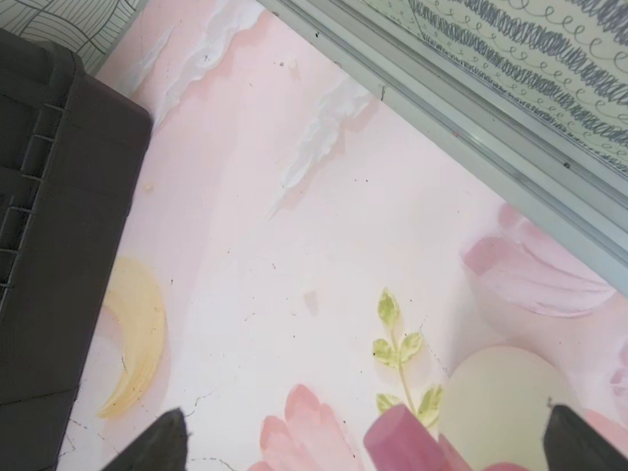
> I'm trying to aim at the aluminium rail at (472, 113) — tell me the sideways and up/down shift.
92 mm to the right and 9 mm up
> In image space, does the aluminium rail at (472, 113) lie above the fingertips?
yes
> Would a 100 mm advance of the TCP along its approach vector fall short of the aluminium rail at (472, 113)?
yes
